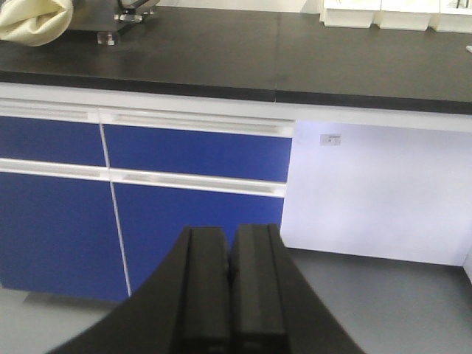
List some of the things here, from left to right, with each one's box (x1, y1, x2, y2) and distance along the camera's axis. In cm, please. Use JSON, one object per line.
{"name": "cream cloth", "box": [0, 0, 73, 46], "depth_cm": 75.3}
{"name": "blue cabinet", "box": [0, 173, 127, 301], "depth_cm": 92.1}
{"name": "blue cabinet", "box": [0, 117, 105, 166], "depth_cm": 78.4}
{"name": "blue cabinet", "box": [105, 125, 291, 181], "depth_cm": 75.2}
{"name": "blue cabinet", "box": [115, 184, 283, 290], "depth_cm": 85.7}
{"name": "white plastic bin", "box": [430, 0, 472, 33], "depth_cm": 100.8}

